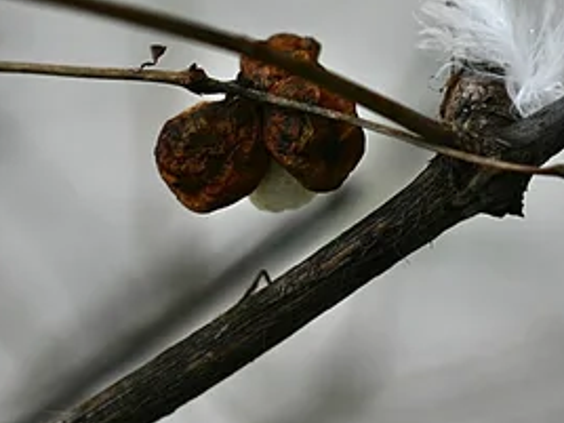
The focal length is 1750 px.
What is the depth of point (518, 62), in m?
0.11
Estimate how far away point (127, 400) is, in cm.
10.5
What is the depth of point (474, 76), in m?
0.11
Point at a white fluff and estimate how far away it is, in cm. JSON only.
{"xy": [506, 32], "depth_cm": 11.3}
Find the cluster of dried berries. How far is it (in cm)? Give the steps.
Position in the image: (259, 142)
Opposite edges: (158, 173), (354, 108)
Span in pixels = sqrt((354 - 158)**2 + (173 - 108)**2) = 206 px
Real span ~ 1.2 cm
Distance = focal length * real span / span in pixels = 1750 * 1.2 / 206 = 10.2 cm
